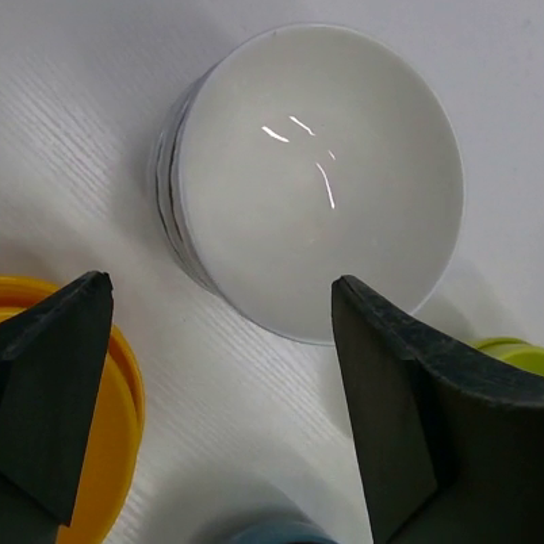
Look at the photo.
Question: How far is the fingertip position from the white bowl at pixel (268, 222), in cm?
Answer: 14.4 cm

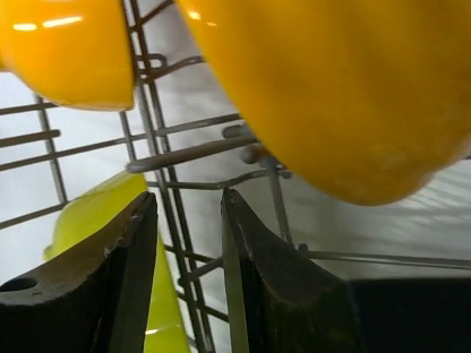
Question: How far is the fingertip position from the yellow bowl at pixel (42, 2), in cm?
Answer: 8.9 cm

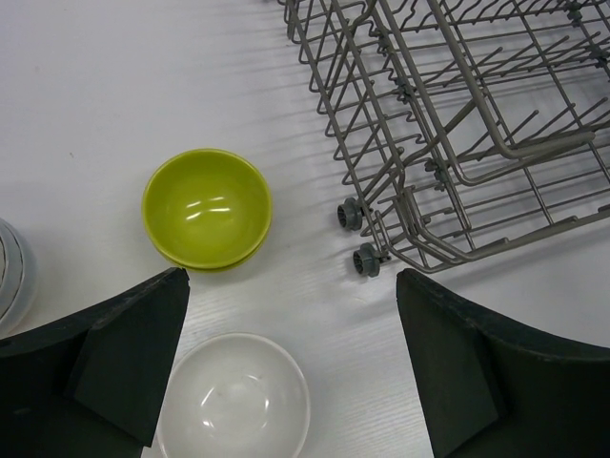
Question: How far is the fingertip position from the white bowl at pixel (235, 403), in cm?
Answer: 23.4 cm

